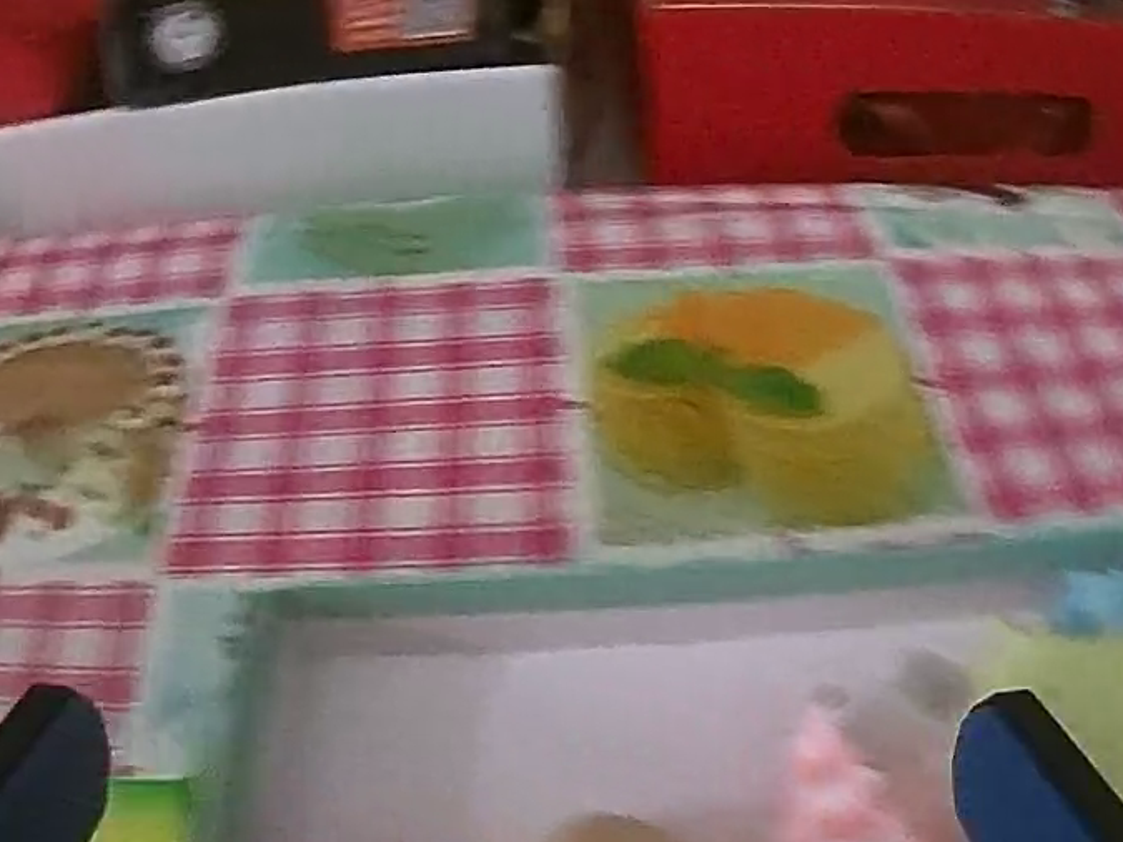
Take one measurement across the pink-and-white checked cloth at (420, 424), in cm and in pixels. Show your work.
Physical size ≈ 12.5 cm
Edges: (190, 437), (570, 417)
Size in the image = √((570 - 190)² + (437 - 417)²) = 381 px
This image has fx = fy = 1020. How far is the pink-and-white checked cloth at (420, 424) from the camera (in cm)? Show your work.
Distance from the camera = focal length · physical size / size in the image = 1020 · 12.5 / 381 = 33.5 cm
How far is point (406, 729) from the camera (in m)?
0.247
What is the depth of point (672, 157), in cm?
46.7
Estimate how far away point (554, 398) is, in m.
0.328
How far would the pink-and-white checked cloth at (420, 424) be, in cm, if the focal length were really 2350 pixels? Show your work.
Distance from the camera = focal length · physical size / size in the image = 2350 · 12.5 / 381 = 77.1 cm
